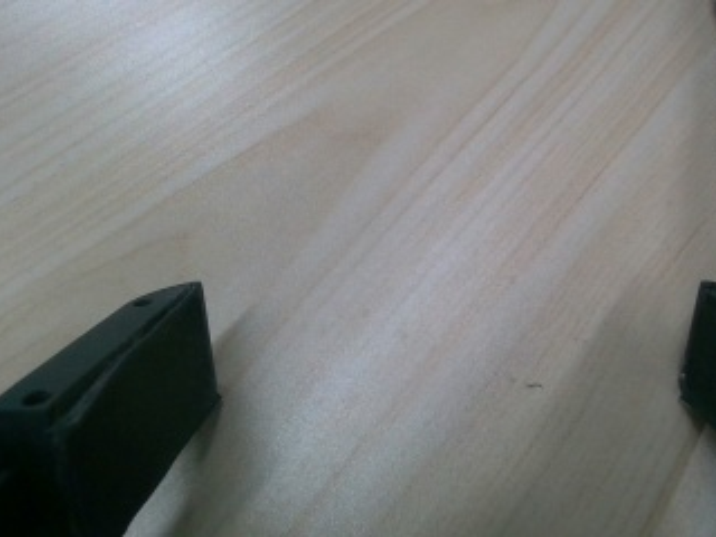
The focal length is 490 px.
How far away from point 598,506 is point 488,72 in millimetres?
111

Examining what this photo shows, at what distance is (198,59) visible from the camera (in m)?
0.143

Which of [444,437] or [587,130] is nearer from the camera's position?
[444,437]

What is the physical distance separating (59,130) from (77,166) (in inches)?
0.56

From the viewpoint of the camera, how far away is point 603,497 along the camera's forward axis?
8.5 centimetres

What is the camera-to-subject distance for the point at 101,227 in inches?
4.68

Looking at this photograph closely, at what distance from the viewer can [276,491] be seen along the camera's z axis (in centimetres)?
9.0

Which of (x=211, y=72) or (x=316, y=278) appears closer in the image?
(x=316, y=278)

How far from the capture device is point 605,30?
0.457ft

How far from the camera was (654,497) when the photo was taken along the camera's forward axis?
0.084 metres

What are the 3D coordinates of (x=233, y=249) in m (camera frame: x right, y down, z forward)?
(-0.028, -0.004, 0.114)

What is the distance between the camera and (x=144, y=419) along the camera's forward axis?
6.8cm

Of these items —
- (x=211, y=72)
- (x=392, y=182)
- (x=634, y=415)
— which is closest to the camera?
(x=634, y=415)

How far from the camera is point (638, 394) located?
0.092m

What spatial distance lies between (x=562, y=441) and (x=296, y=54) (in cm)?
12.2

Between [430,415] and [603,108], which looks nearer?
[430,415]

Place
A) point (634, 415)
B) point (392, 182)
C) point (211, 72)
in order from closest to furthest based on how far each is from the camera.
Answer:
1. point (634, 415)
2. point (392, 182)
3. point (211, 72)

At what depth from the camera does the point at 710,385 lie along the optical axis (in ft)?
0.248

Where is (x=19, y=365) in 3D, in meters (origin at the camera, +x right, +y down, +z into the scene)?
(-0.069, 0.020, 0.105)

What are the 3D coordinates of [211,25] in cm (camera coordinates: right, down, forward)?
(-4.4, -7.3, 14.9)

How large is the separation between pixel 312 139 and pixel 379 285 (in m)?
0.045

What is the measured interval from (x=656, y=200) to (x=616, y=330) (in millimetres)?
37
